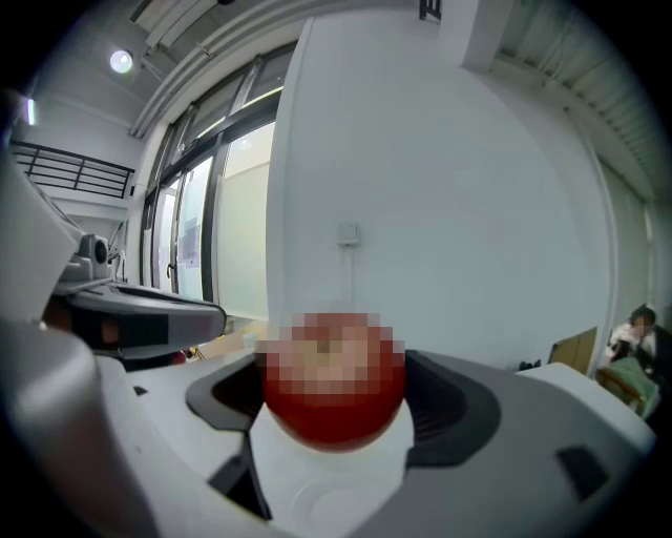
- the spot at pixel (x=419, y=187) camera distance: 20.3 inches
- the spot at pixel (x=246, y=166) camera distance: 44.2 inches
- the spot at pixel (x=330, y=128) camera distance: 23.1 inches
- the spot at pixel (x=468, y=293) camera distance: 19.0 inches
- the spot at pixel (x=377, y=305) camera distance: 22.2 inches
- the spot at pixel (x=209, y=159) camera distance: 47.9 inches
